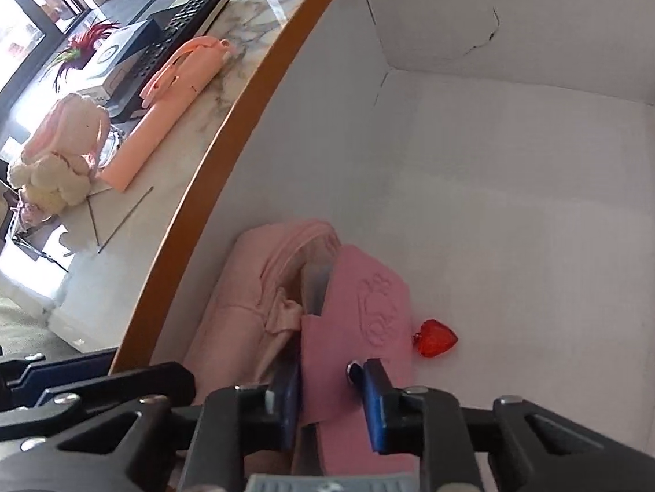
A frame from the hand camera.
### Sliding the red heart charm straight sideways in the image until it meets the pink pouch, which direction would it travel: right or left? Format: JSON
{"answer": "left"}

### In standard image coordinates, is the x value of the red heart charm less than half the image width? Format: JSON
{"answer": "no"}

